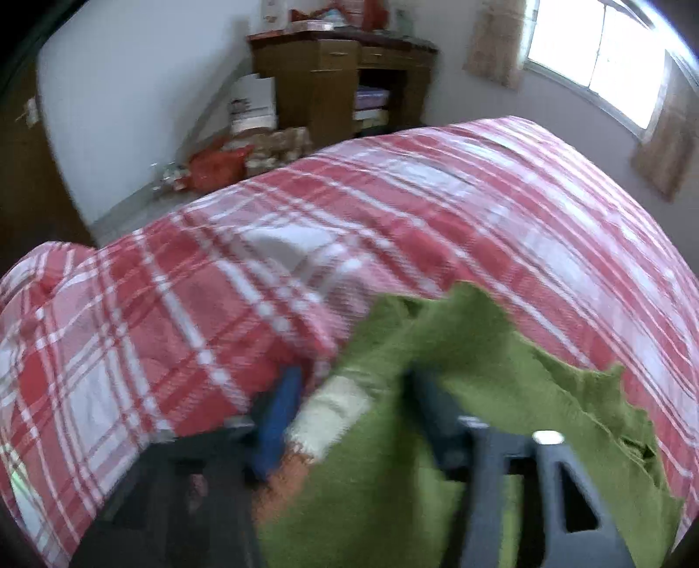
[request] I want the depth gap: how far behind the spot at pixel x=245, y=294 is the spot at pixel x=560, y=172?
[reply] 23.0cm
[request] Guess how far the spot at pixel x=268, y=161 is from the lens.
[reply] 110.5cm
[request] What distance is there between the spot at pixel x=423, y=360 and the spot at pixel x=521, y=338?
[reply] 7.1cm
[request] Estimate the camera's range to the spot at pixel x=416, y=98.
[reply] 150.0cm
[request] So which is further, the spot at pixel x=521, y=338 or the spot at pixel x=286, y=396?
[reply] the spot at pixel x=521, y=338
